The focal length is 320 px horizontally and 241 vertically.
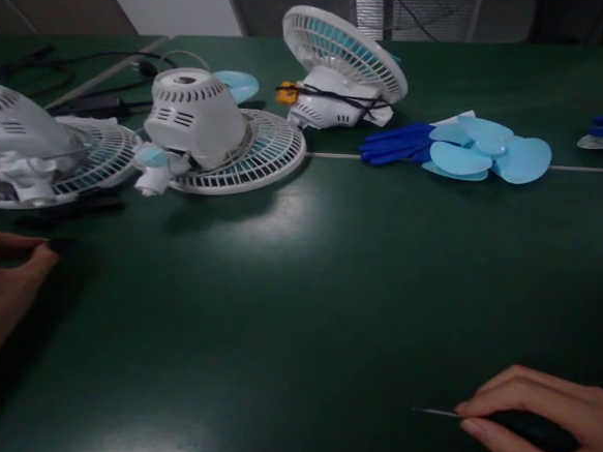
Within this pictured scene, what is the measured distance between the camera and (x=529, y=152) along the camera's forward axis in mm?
395

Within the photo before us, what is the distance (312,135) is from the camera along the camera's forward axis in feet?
1.79

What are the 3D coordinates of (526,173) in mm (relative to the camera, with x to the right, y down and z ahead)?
(302, -95, 383)

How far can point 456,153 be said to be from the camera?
413 mm

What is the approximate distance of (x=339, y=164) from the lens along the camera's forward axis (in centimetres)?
48.2

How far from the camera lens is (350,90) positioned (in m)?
0.48

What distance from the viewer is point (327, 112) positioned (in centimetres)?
50.5

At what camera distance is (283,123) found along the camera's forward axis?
51.1cm

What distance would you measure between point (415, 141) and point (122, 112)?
0.53 metres

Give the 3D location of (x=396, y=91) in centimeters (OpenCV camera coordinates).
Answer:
(14.8, -28.2, 48.7)

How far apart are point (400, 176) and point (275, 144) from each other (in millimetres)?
187

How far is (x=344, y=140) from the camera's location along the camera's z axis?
0.52 meters

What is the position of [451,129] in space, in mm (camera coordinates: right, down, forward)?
(233, -203, 466)

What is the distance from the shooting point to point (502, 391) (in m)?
0.18
